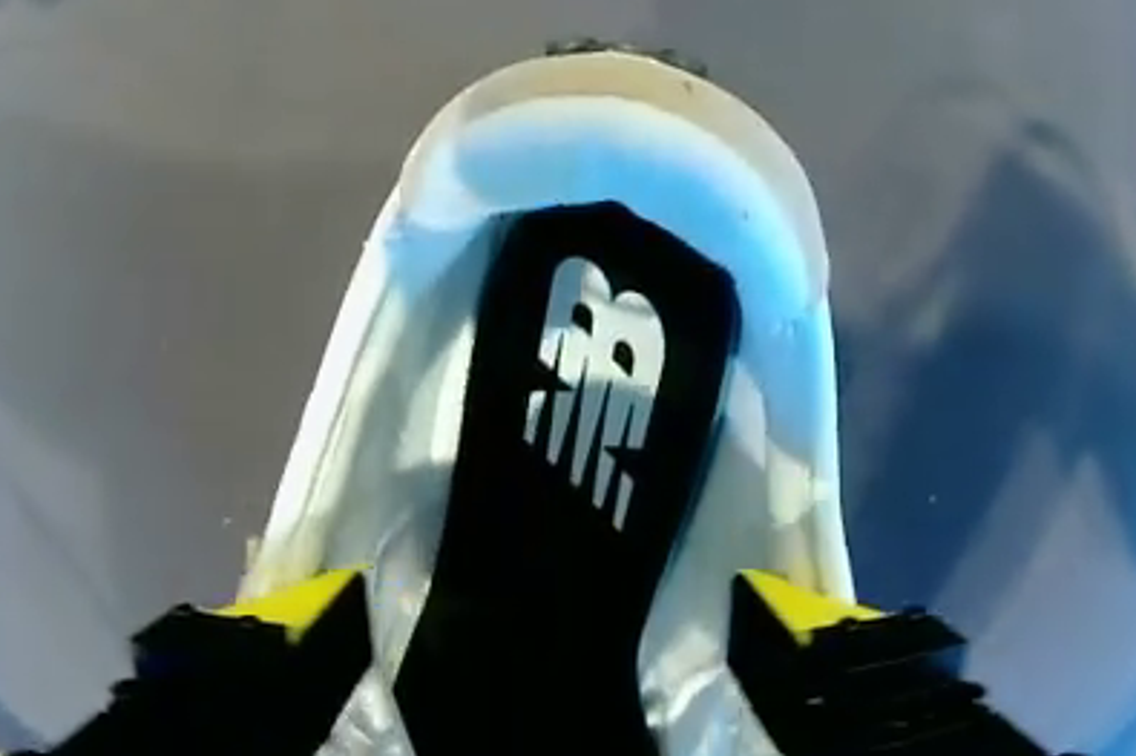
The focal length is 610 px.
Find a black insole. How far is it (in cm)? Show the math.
Pixel: (605, 326)
Endpoints: (448, 516), (669, 554)
Apparent size = √((669 − 448)² + (554 − 516)²) = 224 px
Real size ≈ 5.3 cm
Depth = focal length × real size / apparent size = 610 × 5.3 / 224 = 14.4 cm
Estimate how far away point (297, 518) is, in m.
0.09
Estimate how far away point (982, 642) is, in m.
0.19
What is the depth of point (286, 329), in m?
0.18
